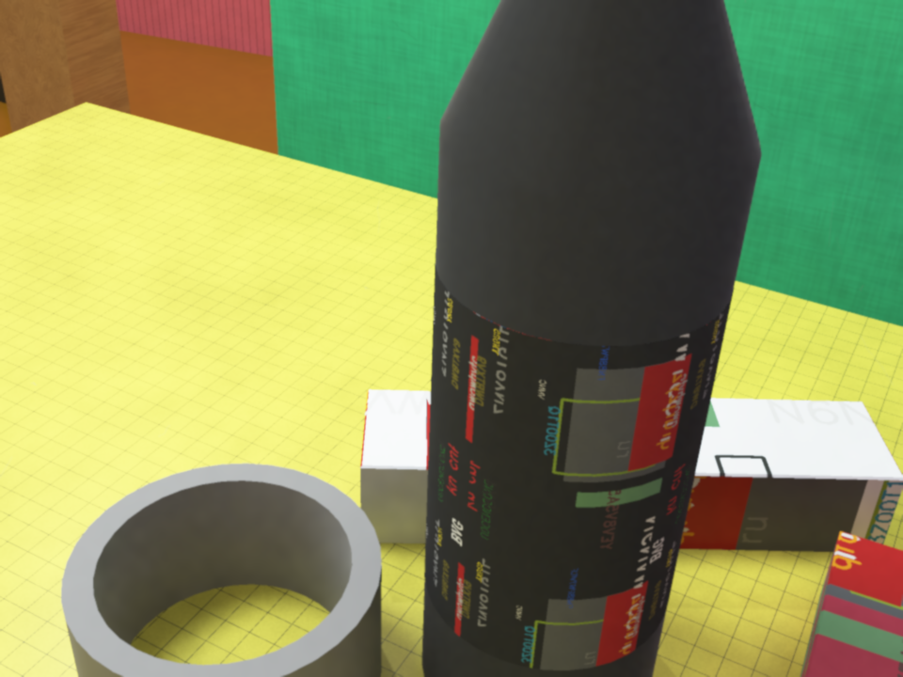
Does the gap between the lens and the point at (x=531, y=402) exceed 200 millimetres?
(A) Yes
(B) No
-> A
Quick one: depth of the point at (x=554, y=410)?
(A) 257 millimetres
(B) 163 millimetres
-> A
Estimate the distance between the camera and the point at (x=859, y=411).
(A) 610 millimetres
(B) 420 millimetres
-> B
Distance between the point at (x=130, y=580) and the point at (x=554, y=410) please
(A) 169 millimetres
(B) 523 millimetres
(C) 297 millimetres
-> A
